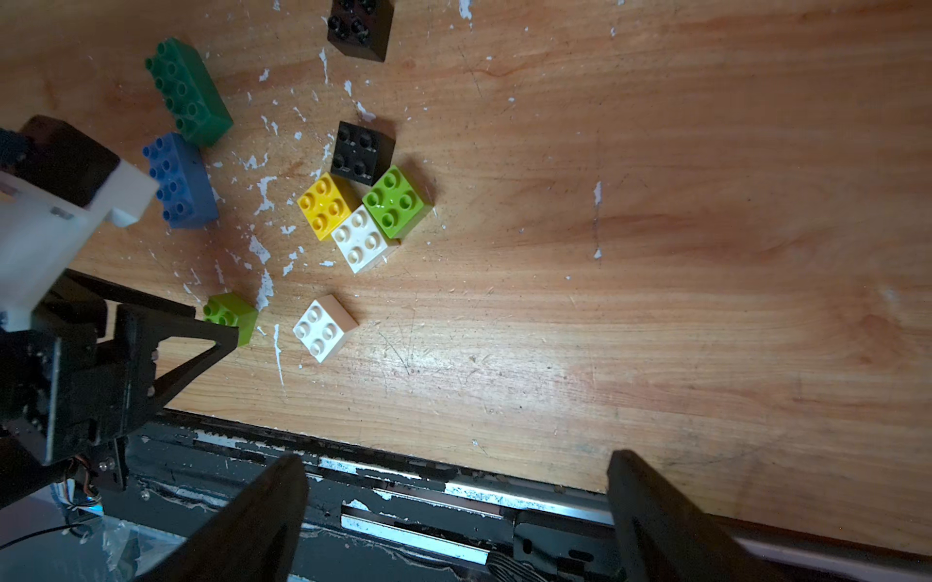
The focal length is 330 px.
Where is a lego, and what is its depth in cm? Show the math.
Pixel: (360, 236)
Edge pixels: (346, 219), (376, 258)
Size in pixels = sqrt((376 - 346)^2 + (258 - 219)^2) = 49 px
Physical size: about 3.2 cm
Distance from the camera = focal length * physical size / size in pixels = 330 * 3.2 / 49 = 21.6 cm
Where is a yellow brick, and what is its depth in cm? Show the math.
Pixel: (323, 206)
Edge pixels: (309, 224), (348, 184)
Size in pixels = sqrt((348 - 309)^2 + (224 - 184)^2) = 56 px
Physical size: about 3.7 cm
Distance from the camera = focal length * physical size / size in pixels = 330 * 3.7 / 56 = 21.8 cm
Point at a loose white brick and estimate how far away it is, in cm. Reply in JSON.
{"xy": [323, 328], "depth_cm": 24.2}
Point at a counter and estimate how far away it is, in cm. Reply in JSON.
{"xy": [656, 202], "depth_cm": 18.6}
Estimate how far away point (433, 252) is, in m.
0.226
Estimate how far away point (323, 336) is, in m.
0.241
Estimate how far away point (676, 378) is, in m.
0.194
